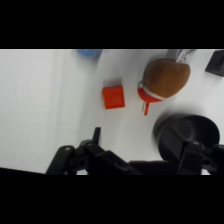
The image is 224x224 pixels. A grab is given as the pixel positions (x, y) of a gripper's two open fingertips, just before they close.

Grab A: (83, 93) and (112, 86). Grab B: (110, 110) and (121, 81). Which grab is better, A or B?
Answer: B

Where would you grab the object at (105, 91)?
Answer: [[100, 98], [126, 94]]

